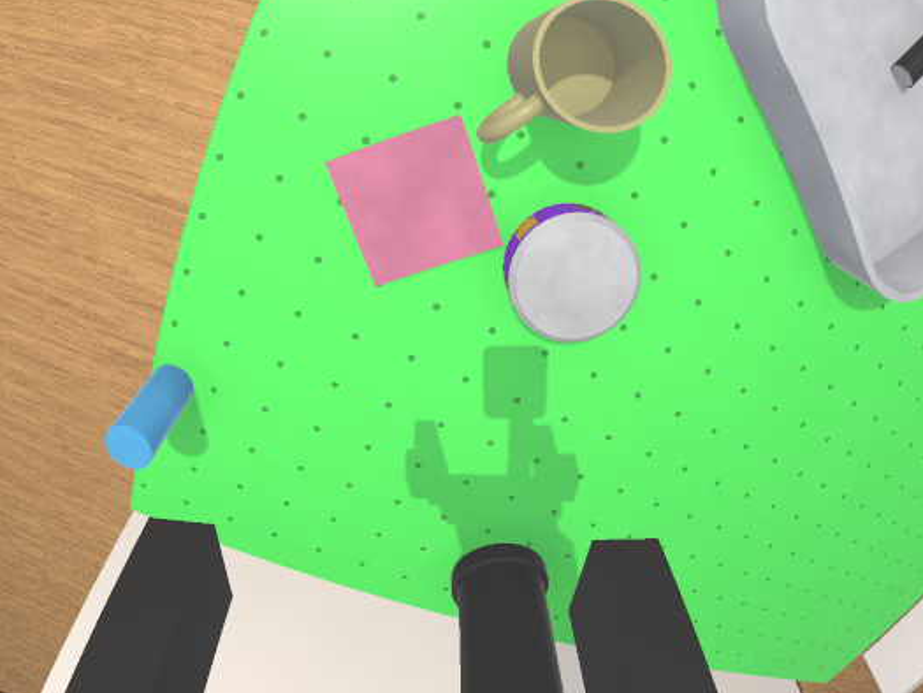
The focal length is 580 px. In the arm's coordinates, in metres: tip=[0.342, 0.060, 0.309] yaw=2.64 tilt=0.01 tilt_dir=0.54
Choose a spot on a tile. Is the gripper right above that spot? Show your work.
Tile: at (415, 201)
Spot straight below the gripper: (418, 201)
Offset right in the image ≈ -0.002 m
Offset up in the image ≈ 0.000 m
Image right, in the arm's axes = (cos(yaw), sin(yaw)) = (cos(2.64), sin(2.64)) = (-0.877, 0.481)
Image up, in the arm's axes = (-sin(yaw), cos(yaw)) = (-0.481, -0.877)
Move = offset right × image right + offset up × image up = -0.002 × (-0.877, 0.481) + 0.000 × (-0.481, -0.877) = (0.002, -0.001) m
New position = tip + move = (0.342, 0.060) + (0.002, -0.001) = (0.344, 0.059) m
Length of the move = √(0.002² + (-0.001)²) = 0.002 m
Lined up (within 0.02 m)? 0.002 < 0.02, so yes
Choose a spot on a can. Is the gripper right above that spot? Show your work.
Can: at (570, 271)
Spot straight below the gripper: (418, 201)
Offset right in the image ≈ 0.093 m
Offset up in the image ≈ -0.030 m
Image right, in the arm's axes = (cos(yaw), sin(yaw)) = (cos(2.64), sin(2.64)) = (-0.877, 0.481)
Image up, in the arm's axes = (-sin(yaw), cos(yaw)) = (-0.481, -0.877)
Move = offset right × image right + offset up × image up = 0.093 × (-0.877, 0.481) + (-0.030) × (-0.481, -0.877) = (-0.067, 0.071) m
New position = tip + move = (0.342, 0.060) + (-0.067, 0.071) = (0.275, 0.131) m
Length of the move = √((-0.067)² + 0.071²) = 0.098 m
Lined up (within 0.02 m)? 0.098 ≥ 0.02, so no
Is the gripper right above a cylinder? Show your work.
Cylinder: at (148, 417)
Spot straight below the gripper: (418, 201)
Offset right in the image ≈ -0.172 m
Offset up in the image ≈ -0.129 m
Image right, in the arm's axes = (cos(yaw), sin(yaw)) = (cos(2.64), sin(2.64)) = (-0.877, 0.481)
Image up, in the arm's axes = (-sin(yaw), cos(yaw)) = (-0.481, -0.877)
Move = offset right × image right + offset up × image up = -0.172 × (-0.877, 0.481) + (-0.129) × (-0.481, -0.877) = (0.213, 0.030) m
New position = tip + move = (0.342, 0.060) + (0.213, 0.030) = (0.555, 0.090) m
Length of the move = √(0.213² + 0.030²) = 0.215 m
Lined up (within 0.02 m)? 0.215 ≥ 0.02, so no
